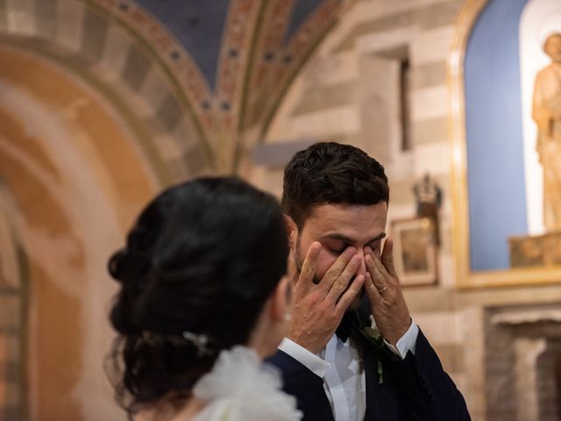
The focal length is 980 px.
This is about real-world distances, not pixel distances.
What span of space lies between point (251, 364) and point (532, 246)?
6.57 meters

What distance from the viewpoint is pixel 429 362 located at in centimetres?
286

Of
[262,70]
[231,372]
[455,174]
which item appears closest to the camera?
[231,372]

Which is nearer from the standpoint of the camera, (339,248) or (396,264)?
(339,248)

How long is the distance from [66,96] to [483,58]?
4457 mm

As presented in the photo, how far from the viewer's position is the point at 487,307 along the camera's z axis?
8.38 meters

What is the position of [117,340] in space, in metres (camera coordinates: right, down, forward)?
(-0.34, 0.27, 2.03)

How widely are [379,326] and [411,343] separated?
106 mm

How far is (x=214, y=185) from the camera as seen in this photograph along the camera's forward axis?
198 cm

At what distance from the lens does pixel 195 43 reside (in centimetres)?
998

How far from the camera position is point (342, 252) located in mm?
3008

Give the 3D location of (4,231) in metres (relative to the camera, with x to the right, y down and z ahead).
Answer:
(-3.30, 0.25, 11.74)

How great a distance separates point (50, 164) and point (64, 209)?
57 cm

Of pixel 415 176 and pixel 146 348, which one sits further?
pixel 415 176

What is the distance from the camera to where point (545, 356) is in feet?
27.7

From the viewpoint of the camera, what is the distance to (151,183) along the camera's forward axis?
10547 mm

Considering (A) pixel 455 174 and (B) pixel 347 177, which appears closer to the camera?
(B) pixel 347 177

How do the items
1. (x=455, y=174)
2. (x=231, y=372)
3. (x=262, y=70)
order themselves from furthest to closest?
(x=262, y=70), (x=455, y=174), (x=231, y=372)

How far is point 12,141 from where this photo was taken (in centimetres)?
1113

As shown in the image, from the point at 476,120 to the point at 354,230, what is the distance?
5890mm

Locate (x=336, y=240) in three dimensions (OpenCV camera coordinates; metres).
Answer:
(0.17, 0.09, 2.99)

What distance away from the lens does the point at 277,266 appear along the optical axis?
2.00m

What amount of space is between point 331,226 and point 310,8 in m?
7.03
